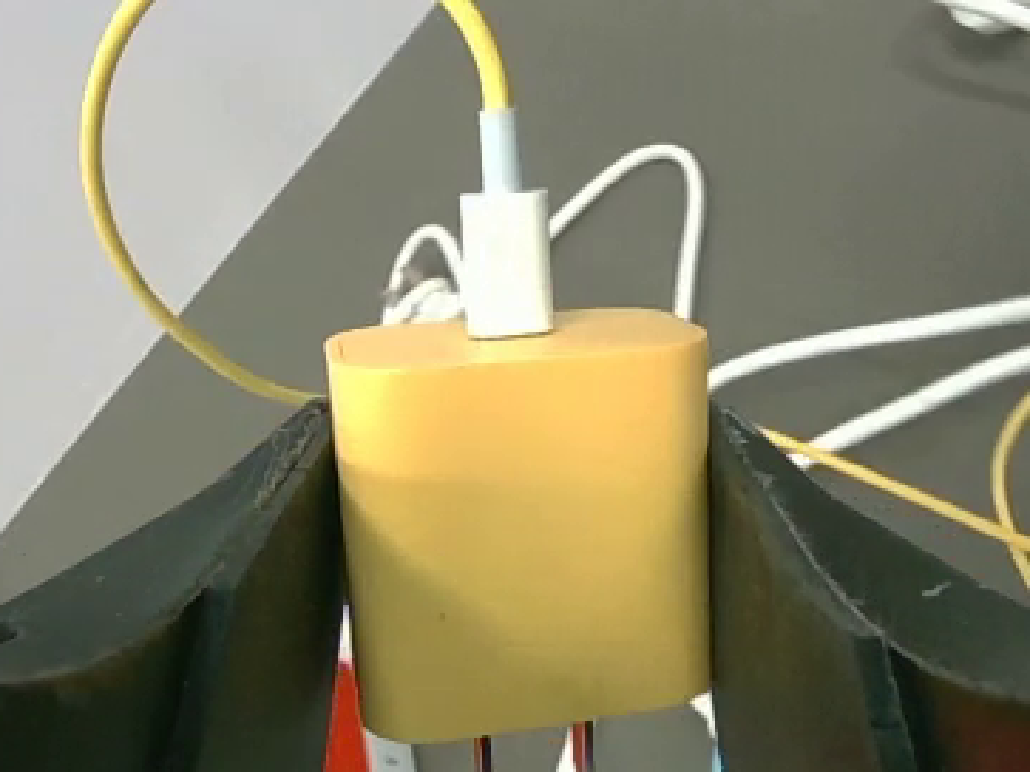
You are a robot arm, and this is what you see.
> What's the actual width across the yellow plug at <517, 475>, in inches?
Somewhere near 1.5 in.
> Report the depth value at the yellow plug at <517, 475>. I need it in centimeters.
The camera is 11.6 cm from the yellow plug at <517, 475>.
